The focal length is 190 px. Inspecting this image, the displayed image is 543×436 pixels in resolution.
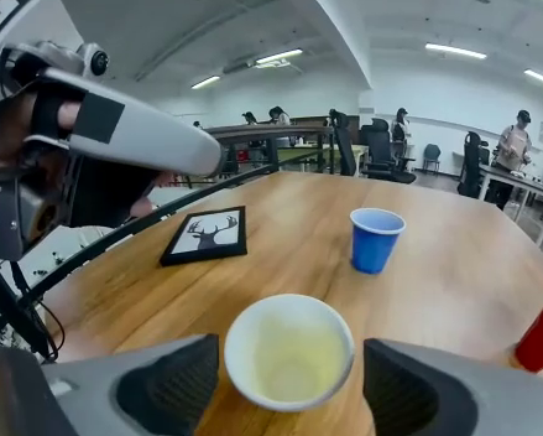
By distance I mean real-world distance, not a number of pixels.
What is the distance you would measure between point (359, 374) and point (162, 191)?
4.71 meters

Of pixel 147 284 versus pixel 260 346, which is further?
pixel 147 284

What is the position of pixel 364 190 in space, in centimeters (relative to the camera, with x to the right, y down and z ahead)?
(31.6, -10.2, 60.1)

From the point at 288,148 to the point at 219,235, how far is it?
236.4 centimetres

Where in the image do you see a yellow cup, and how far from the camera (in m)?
[288,352], 0.095 m

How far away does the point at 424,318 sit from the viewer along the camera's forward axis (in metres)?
0.15

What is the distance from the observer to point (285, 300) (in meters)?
0.10

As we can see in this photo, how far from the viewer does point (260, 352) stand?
0.303 feet

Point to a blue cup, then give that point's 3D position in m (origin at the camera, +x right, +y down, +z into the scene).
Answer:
[376, 238], at (0.127, 0.022, 0.206)

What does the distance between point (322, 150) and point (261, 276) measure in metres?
2.00

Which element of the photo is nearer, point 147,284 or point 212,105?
point 147,284

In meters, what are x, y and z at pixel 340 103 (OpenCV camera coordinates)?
(1.851, -3.254, 4.725)

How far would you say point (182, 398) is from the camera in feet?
0.15

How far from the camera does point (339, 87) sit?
4.56 metres

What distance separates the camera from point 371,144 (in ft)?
7.39

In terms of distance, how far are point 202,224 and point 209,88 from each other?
7.81m

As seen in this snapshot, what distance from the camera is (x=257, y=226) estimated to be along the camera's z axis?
0.41 meters

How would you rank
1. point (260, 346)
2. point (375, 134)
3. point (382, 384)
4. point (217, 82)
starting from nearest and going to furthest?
point (382, 384) < point (260, 346) < point (375, 134) < point (217, 82)

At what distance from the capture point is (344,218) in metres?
0.41
